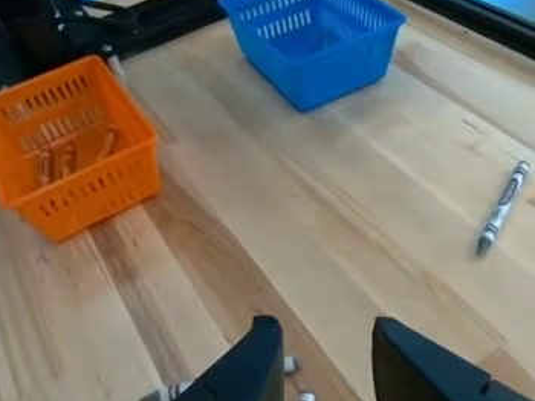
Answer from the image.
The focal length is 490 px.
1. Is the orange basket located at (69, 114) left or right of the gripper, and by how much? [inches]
8.3 inches left
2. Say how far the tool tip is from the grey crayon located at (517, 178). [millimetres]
292 millimetres
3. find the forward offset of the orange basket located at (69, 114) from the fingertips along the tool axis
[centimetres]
36.8 centimetres
